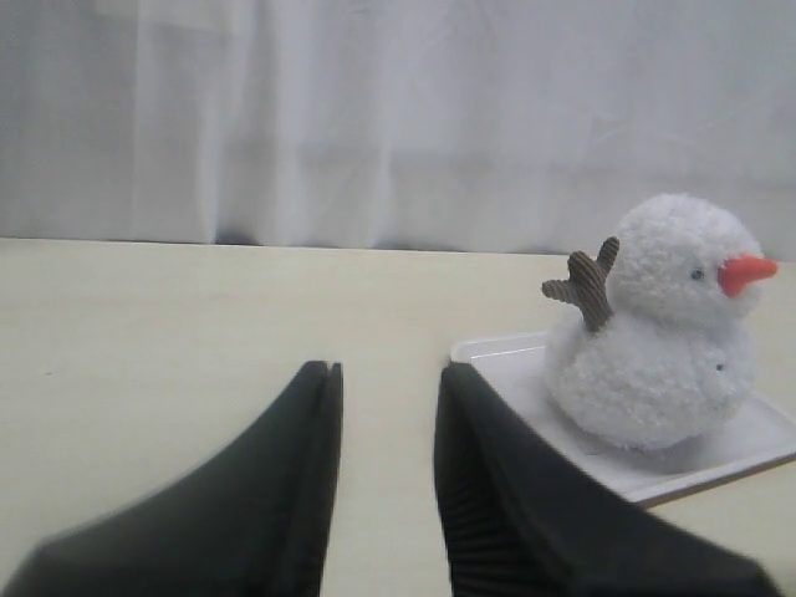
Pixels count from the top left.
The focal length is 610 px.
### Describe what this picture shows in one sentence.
A fluffy white snowman toy sits on a white tray on a pale tabletop, with a whitish curtain behind it and two dark gripper fingers in the foreground.

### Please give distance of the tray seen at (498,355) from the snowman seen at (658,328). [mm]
about 178 millimeters

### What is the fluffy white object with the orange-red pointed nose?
It is a plush snowman toy.

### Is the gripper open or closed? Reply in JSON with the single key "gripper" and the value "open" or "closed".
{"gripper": "open"}

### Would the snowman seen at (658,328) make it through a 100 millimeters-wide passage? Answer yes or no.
no

